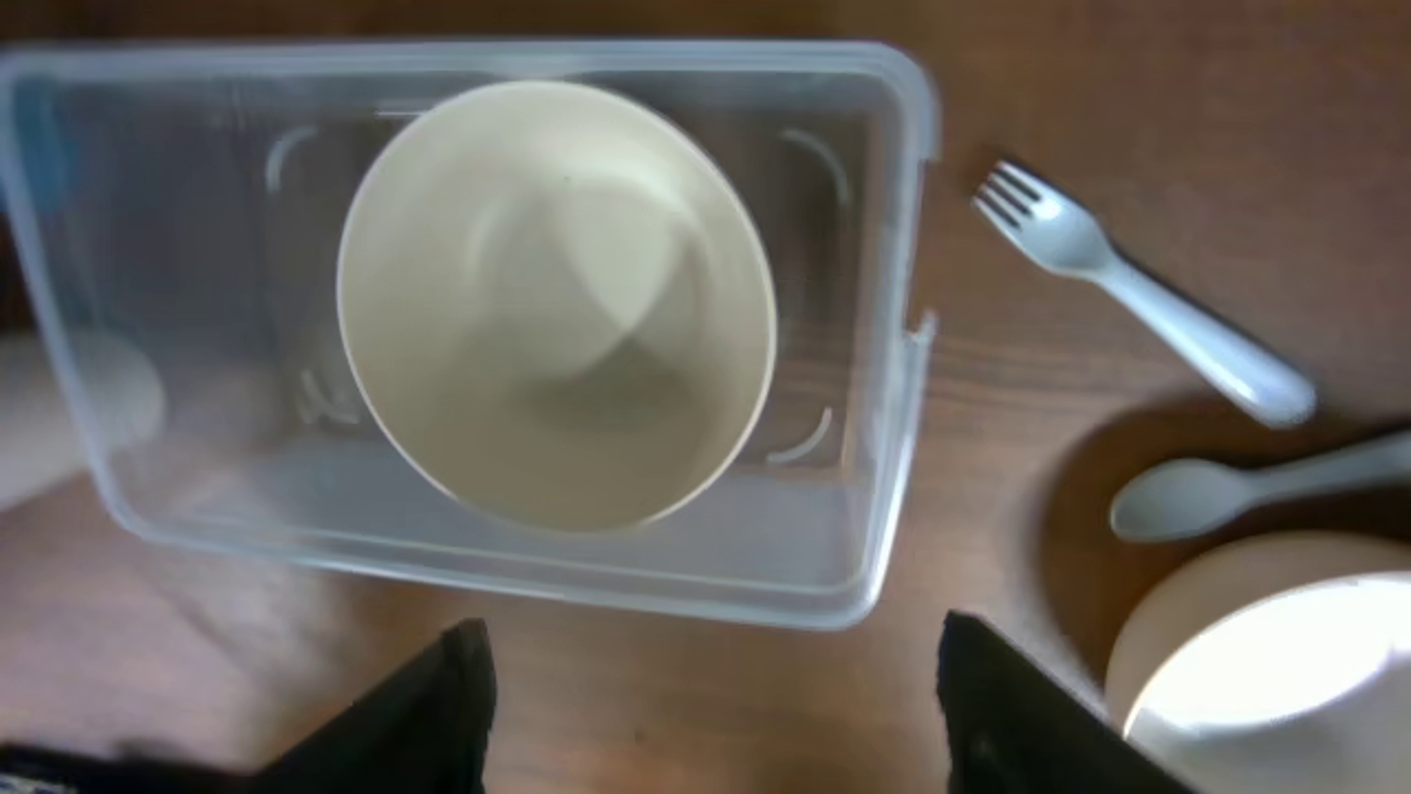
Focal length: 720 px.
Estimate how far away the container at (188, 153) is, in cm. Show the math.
Real span ~ 35.9 cm
Opposite edges: (43, 329), (931, 336)
Span in the image = sqrt((931 - 43)**2 + (336 - 329)**2) = 888 px
Distance from the camera = focal length * real span / span in the image = 720 * 35.9 / 888 = 29.1 cm
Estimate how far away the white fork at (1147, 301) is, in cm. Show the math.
Real span ~ 16.1 cm
Opposite edges: (987, 181), (1303, 418)
Span in the image = sqrt((1303 - 987)**2 + (418 - 181)**2) = 395 px
Distance from the camera = focal length * real span / span in the image = 720 * 16.1 / 395 = 29.3 cm
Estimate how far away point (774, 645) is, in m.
0.373
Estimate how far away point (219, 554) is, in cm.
42.8
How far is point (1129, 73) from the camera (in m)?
0.264
